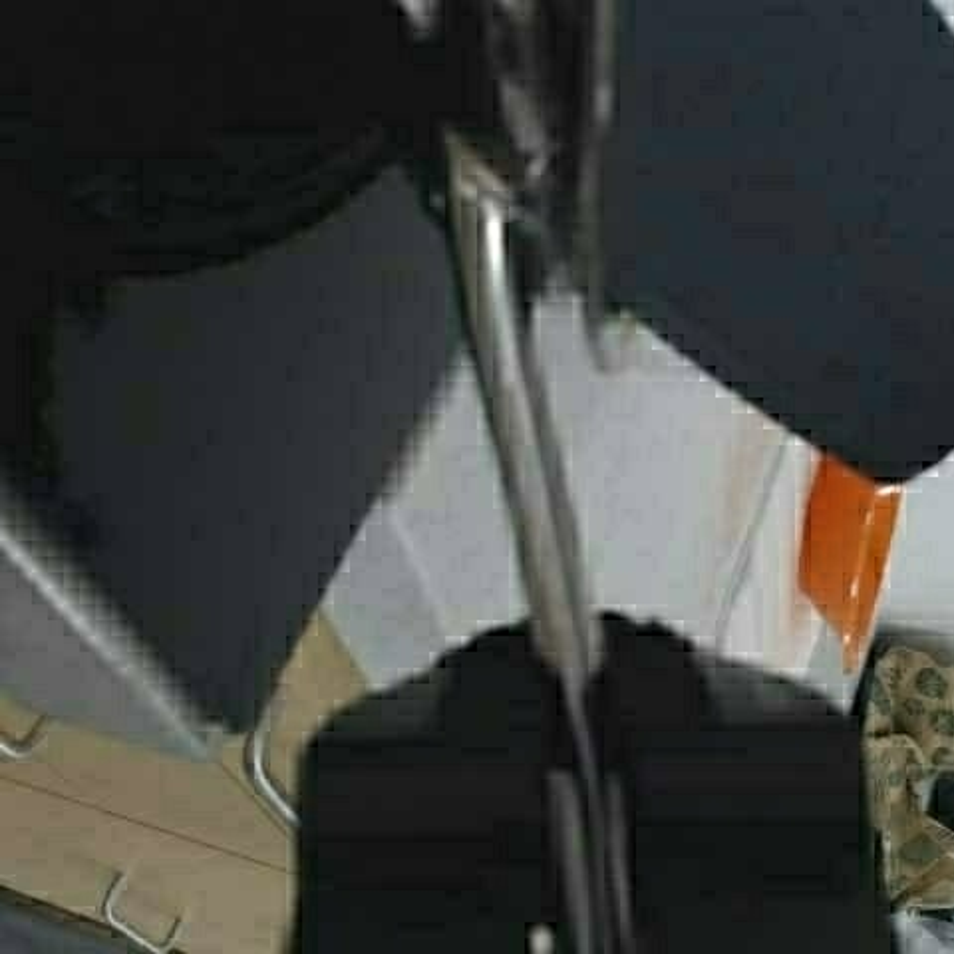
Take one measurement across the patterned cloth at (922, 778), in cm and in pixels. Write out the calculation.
Real size ≈ 24.9 cm
Opposite edges: (915, 909), (930, 657)
Size in pixels = √((930 - 915)² + (909 - 657)²) = 252 px
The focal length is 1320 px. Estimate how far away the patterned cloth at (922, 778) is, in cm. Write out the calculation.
Depth = focal length × real size / size in pixels = 1320 × 24.9 / 252 = 130.4 cm
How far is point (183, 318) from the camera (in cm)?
20.5
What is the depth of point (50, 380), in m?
0.18
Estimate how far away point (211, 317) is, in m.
0.21
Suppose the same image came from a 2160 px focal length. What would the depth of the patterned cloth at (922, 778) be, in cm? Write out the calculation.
Depth = focal length × real size / size in pixels = 2160 × 24.9 / 252 = 213.4 cm
